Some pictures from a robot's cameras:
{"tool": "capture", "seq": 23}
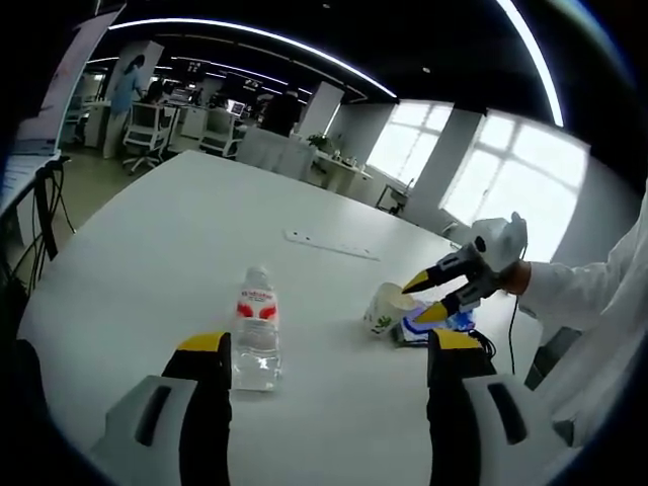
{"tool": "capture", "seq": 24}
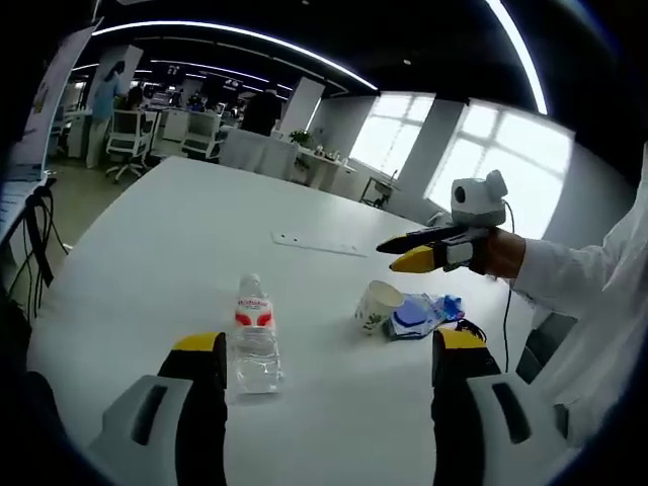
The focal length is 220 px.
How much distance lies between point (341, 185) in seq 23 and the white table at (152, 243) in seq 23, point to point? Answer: Around 370cm.
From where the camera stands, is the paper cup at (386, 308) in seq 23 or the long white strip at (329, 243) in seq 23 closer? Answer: The paper cup is in front.
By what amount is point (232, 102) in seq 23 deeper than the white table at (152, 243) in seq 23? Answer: Around 222cm, I think.
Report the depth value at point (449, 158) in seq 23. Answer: Depth: 267cm.
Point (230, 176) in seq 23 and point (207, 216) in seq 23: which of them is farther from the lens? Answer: Probably point (230, 176) in seq 23.
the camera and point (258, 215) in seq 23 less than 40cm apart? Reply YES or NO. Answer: NO
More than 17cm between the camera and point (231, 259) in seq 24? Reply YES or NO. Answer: YES
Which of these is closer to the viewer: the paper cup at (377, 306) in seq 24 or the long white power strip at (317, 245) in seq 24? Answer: The paper cup is in front.
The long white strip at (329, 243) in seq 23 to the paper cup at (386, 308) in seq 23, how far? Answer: 30cm or so.
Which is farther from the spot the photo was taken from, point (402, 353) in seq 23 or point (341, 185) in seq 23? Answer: Point (341, 185) in seq 23 is the farther one.
